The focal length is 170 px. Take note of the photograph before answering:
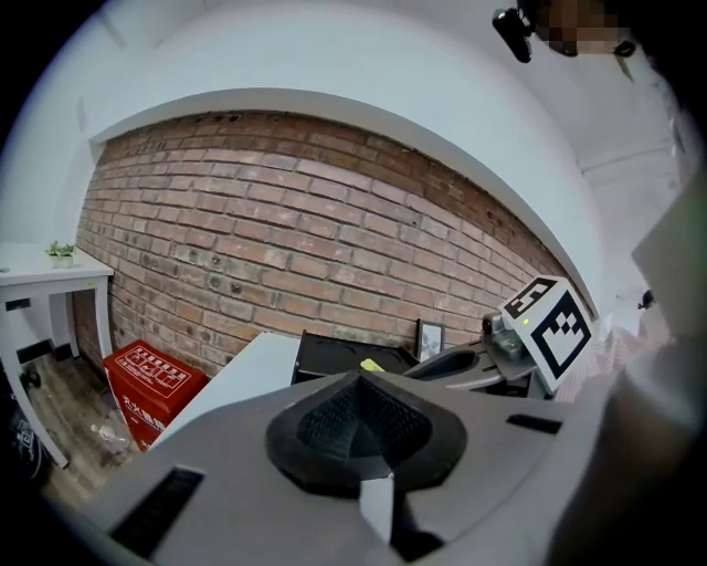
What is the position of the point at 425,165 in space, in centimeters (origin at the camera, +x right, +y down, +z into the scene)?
(25.2, -42.9, 49.7)

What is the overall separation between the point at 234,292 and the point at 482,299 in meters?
0.874

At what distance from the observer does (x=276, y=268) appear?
44.5 centimetres

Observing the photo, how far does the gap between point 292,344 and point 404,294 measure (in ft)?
1.202

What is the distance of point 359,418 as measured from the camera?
0.315ft

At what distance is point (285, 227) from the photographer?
0.443 m

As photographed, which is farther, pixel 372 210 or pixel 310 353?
pixel 372 210

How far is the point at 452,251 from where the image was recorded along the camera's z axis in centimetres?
53.4

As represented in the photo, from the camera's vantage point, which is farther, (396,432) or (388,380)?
(388,380)

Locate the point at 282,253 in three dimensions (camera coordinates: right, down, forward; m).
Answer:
(-0.207, -0.087, 0.444)

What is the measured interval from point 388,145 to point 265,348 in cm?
72.8

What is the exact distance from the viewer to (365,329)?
497 mm

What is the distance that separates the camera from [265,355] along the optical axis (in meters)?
0.338

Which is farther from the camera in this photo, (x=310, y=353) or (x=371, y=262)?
(x=371, y=262)

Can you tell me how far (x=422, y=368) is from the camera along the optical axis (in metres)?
0.180

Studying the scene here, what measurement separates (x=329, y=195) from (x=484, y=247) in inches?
24.08

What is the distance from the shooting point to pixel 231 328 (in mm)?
428

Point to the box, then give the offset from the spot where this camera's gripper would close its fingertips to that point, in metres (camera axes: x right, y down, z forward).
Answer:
[333,356], offset (-0.048, 0.076, 0.172)
